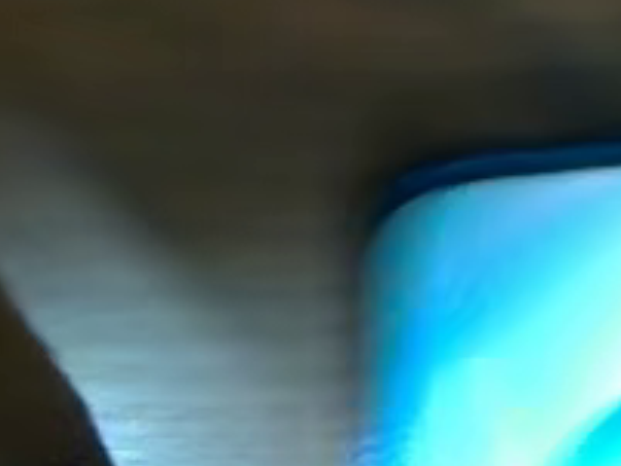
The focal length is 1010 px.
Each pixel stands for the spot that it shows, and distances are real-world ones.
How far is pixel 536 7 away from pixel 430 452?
0.05 metres

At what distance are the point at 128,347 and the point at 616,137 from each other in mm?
53

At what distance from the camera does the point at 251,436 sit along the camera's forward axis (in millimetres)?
106

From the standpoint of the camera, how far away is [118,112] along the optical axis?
0.300 ft

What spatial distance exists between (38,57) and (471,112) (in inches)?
1.54

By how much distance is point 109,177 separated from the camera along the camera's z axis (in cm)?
9.3

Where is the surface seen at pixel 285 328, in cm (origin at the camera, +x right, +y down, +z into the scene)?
(-0.2, 0.9, 10.3)

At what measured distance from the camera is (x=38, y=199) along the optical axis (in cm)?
9.3

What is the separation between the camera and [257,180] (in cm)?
9.7

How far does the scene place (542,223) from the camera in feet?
0.32

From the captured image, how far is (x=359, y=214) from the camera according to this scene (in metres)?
0.10

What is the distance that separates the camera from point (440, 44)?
0.10 m

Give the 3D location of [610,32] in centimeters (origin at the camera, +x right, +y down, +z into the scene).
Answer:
(3.1, -2.1, 10.0)

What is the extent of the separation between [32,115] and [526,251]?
0.05m

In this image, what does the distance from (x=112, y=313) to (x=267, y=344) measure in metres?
0.01

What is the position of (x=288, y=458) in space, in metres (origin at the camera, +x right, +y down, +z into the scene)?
(-0.002, 0.023, 0.108)

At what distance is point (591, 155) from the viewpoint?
103 mm

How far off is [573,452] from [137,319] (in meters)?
0.05
